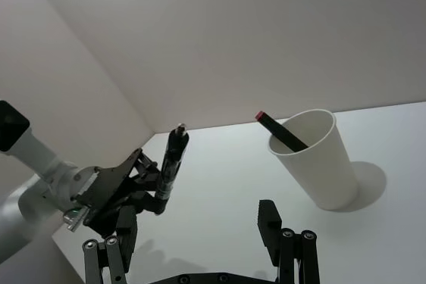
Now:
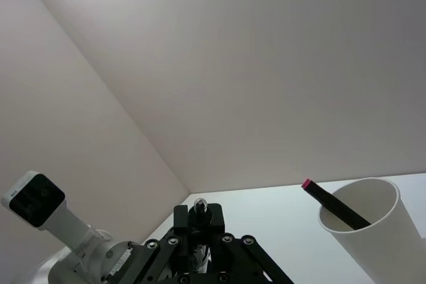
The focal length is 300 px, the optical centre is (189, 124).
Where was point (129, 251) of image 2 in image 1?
[96, 174]
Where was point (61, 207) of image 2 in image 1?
[26, 134]
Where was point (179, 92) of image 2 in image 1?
[142, 30]
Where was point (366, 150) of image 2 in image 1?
[316, 88]
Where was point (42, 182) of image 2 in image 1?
[5, 109]
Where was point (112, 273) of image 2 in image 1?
[80, 193]
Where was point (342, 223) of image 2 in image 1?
[287, 147]
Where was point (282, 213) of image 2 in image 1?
[239, 147]
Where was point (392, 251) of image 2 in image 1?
[324, 168]
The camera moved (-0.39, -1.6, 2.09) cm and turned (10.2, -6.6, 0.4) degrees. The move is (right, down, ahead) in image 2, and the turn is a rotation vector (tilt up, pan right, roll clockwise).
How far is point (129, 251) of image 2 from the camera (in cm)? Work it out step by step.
Match in image 1: (96, 174)
Lens distortion: small
Without the rotation = (96, 174) rotated by (-10.2, 6.6, -0.4) degrees = (130, 229)
Disparity in y = 229 - 251 = -22 px
Pixels from centre = 229 - 124 = 105 px
Depth = (focal length * move down - pixels from centre * move ahead) / disparity = (300 * (-1.6) - 105 * 2.09) / (-22) = (-480 - 219.45) / (-22) = -699.45 / (-22) = 31.8 cm
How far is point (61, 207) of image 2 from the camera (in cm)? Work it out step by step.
Match in image 1: (26, 134)
Lens distortion: small
Without the rotation = (26, 134) rotated by (-10.2, 6.6, -0.4) degrees = (66, 187)
Disparity in y = 187 - 207 = -20 px
Pixels from centre = 187 - 124 = 63 px
Depth = (focal length * move down - pixels from centre * move ahead) / disparity = (300 * (-1.6) - 63 * 2.09) / (-20) = (-480 - 131.67) / (-20) = -611.67 / (-20) = 30.6 cm
